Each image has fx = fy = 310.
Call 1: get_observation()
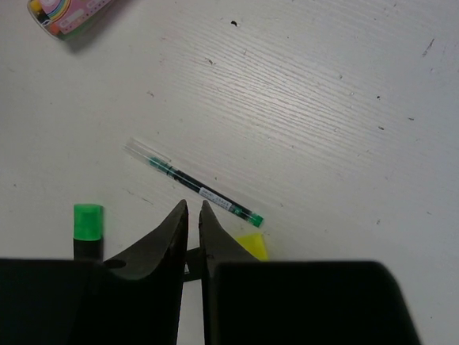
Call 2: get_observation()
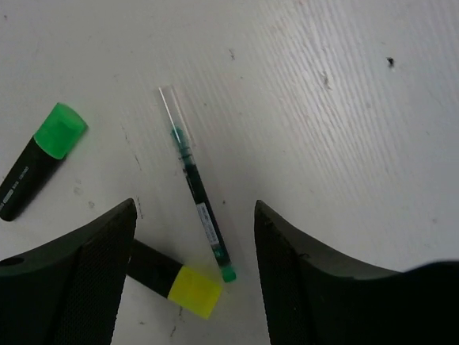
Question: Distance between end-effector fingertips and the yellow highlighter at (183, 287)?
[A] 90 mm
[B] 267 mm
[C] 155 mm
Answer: [A]

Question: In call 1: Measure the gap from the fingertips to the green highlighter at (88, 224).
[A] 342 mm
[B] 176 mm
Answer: [B]

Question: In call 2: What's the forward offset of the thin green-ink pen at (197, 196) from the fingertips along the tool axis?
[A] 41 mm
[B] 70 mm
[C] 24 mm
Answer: [A]

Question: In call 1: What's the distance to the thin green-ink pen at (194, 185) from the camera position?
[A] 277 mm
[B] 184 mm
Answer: [A]

